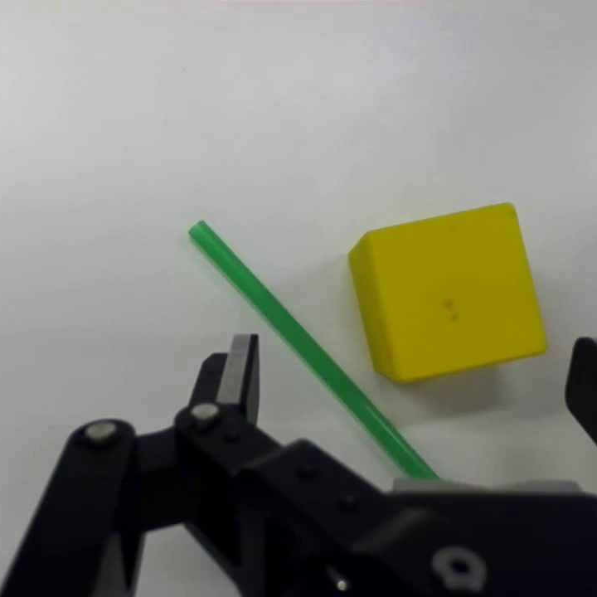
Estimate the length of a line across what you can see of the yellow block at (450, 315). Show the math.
True size ≈ 5.0 cm
Endpoints: (429, 218), (462, 371)
Apparent size = √((462 - 429)² + (371 - 218)²) = 157 px
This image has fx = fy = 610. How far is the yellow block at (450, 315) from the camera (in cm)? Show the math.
Distance = focal length × true size / apparent size = 610 × 5.0 / 157 = 19.4 cm
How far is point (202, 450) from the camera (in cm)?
10.8
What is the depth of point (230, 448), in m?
0.108
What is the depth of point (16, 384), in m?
0.239
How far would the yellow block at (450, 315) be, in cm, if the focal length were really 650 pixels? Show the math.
Distance = focal length × true size / apparent size = 650 × 5.0 / 157 = 20.7 cm
